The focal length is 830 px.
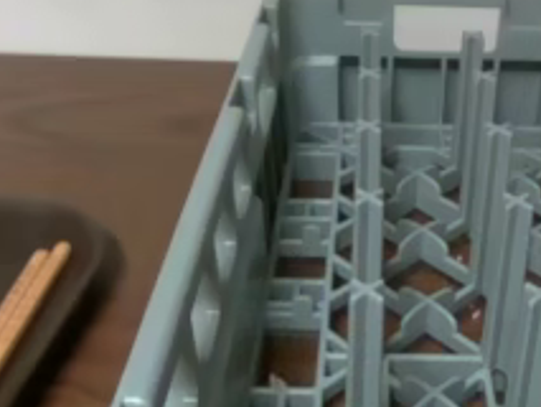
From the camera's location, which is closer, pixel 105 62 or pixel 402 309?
pixel 402 309

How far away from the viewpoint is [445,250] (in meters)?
0.392

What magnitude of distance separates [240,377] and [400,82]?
0.704ft

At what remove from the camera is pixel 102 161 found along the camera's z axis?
507 mm

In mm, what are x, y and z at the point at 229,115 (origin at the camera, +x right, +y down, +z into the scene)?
(-14, -34, 324)

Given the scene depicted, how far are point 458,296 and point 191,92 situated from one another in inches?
11.10

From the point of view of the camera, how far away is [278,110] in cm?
42.3

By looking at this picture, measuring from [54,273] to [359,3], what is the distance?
21.0cm

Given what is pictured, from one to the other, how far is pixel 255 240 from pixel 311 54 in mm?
151

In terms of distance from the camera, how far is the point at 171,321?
23.2cm

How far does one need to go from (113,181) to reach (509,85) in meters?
0.232

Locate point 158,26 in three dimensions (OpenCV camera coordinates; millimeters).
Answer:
(-78, -129, 615)

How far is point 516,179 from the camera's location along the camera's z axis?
444mm

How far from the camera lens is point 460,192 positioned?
448mm

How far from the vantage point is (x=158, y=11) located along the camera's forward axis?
608 millimetres

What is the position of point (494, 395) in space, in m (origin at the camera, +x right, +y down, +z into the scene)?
(0.088, 0.075, 0.315)

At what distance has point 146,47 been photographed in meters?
0.626

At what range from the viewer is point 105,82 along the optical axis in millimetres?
598

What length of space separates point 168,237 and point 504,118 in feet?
0.653

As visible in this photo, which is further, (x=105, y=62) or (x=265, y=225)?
(x=105, y=62)
